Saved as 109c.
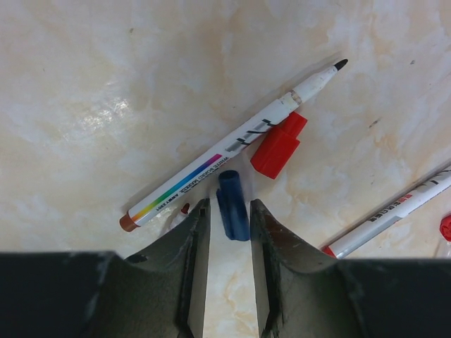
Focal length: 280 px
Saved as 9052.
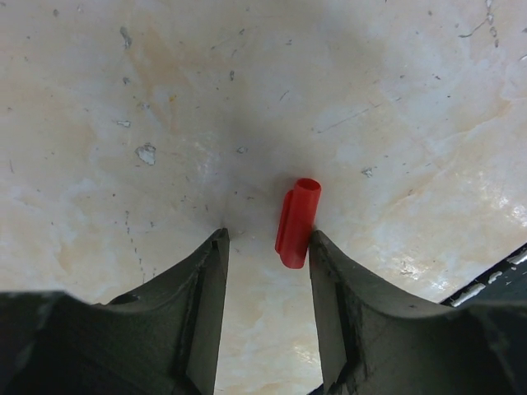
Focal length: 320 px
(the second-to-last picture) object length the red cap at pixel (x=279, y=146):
34 mm
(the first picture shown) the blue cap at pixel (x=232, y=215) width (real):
13 mm
